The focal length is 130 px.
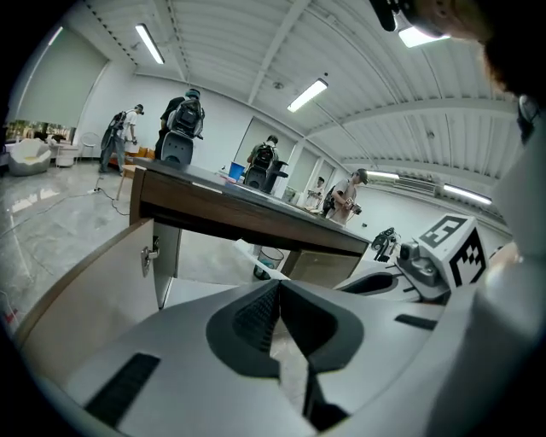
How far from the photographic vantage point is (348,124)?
215.9 cm

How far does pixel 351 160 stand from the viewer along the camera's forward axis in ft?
12.505

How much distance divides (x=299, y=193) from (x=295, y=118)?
238.7cm

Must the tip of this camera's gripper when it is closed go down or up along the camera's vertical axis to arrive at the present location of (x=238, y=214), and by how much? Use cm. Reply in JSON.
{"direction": "up", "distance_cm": 5.8}

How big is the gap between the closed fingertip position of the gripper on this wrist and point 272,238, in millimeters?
178

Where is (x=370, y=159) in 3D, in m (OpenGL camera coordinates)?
(2.685, 1.643, -2.972)

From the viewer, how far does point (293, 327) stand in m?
0.081

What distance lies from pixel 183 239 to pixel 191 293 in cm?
87.7

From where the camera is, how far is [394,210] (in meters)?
3.220

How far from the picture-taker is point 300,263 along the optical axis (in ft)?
1.167

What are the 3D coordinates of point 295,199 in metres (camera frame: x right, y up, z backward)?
(0.715, 0.640, -4.489)

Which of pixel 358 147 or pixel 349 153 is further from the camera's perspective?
pixel 349 153

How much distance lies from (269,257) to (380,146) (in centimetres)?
366.1

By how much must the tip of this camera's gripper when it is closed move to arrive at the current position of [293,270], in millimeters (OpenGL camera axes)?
(46, -102, -246)

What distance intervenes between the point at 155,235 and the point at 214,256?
1012 mm

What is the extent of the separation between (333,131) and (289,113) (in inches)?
50.61

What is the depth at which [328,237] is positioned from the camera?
0.355 metres

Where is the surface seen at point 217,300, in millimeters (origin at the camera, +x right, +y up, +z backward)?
(-34, -50, -66)

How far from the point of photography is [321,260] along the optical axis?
390 millimetres

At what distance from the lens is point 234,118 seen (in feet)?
9.620

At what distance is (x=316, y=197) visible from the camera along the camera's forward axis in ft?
12.486

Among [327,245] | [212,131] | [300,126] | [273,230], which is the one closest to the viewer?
[273,230]

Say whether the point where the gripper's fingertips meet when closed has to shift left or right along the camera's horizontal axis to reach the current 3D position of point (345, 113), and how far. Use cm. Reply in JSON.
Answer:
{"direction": "right", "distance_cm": 147.3}

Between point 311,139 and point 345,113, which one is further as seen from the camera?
point 311,139

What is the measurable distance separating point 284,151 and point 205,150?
7.643 feet

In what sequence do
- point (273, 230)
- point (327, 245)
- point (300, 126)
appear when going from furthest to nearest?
1. point (300, 126)
2. point (327, 245)
3. point (273, 230)
